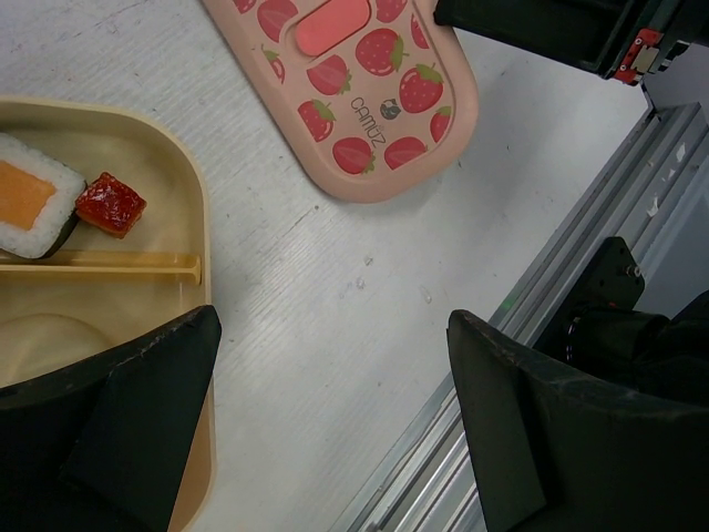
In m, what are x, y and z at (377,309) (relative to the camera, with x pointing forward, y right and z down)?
(0.281, 0.020, 0.025)

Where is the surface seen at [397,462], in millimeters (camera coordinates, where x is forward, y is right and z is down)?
(299, 35, 133)

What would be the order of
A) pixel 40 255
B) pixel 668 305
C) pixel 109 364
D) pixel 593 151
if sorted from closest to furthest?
1. pixel 109 364
2. pixel 40 255
3. pixel 593 151
4. pixel 668 305

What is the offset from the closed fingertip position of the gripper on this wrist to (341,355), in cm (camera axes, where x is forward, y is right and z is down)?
(12.1, 0.3, 3.6)

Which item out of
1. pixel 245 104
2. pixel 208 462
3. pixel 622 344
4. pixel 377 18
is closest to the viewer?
pixel 208 462

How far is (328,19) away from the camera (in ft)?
0.711

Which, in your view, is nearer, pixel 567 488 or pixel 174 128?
pixel 567 488

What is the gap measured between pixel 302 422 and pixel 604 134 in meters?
0.356

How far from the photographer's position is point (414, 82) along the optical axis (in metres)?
0.224

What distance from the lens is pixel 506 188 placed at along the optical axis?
33.1cm

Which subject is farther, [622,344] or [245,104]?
[622,344]

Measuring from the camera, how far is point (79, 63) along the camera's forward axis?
198mm

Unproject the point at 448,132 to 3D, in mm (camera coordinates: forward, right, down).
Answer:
(231, 54, -73)

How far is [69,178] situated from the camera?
17.5 cm

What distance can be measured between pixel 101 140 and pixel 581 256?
373 millimetres

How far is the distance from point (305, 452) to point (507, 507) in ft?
0.615

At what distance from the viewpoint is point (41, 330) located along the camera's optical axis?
170 mm

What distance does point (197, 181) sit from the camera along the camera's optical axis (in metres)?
0.184

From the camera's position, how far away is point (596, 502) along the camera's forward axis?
0.065 metres

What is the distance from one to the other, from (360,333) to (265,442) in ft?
0.281

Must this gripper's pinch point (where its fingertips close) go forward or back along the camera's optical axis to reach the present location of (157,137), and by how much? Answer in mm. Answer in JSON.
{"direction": "forward", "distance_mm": 33}

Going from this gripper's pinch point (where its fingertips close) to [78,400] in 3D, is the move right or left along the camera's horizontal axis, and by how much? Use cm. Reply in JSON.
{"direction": "left", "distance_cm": 4.1}

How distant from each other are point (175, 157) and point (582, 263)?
346 millimetres

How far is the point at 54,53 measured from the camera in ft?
0.634

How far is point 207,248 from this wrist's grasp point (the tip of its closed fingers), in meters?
0.071

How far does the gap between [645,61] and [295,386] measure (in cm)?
23.0
